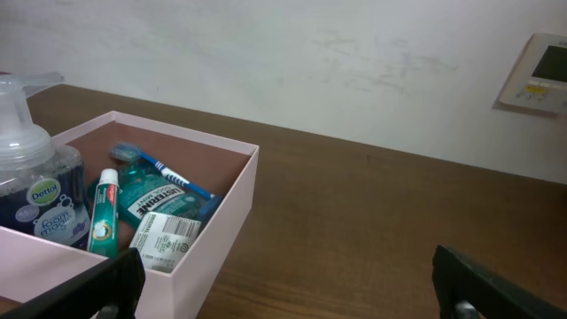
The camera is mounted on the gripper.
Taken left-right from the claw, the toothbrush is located 195 millimeters left.
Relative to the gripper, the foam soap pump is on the left.
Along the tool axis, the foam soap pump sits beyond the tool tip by 122 millimeters.
